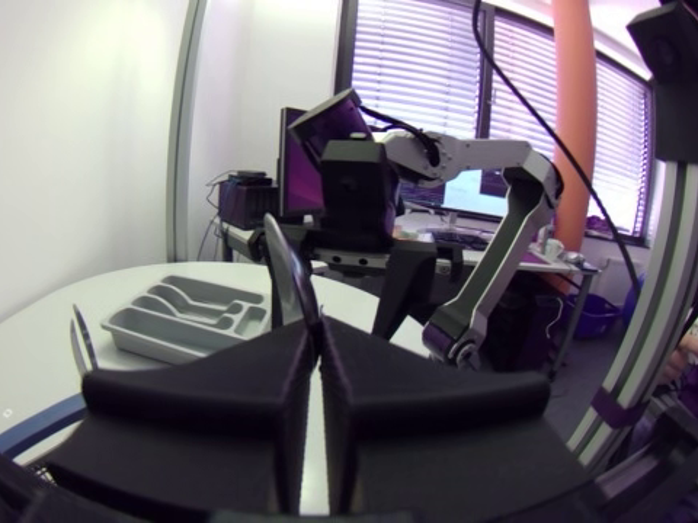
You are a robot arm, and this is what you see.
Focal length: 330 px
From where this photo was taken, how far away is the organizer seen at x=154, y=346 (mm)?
About 476 millimetres from the camera.
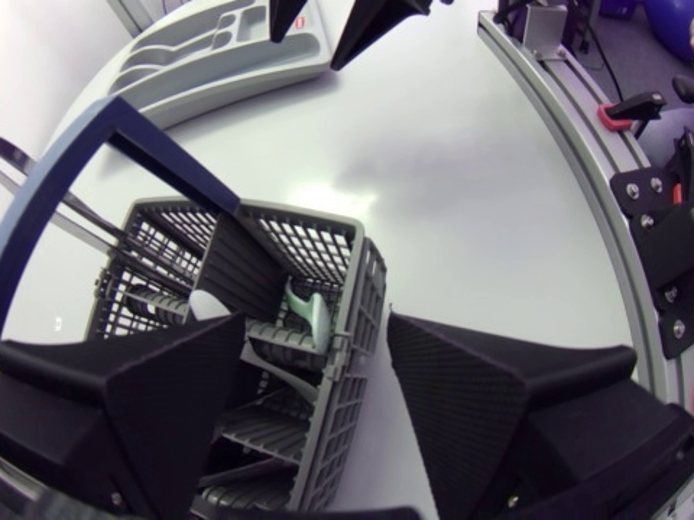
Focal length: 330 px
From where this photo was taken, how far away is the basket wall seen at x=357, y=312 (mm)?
About 155 millimetres from the camera.
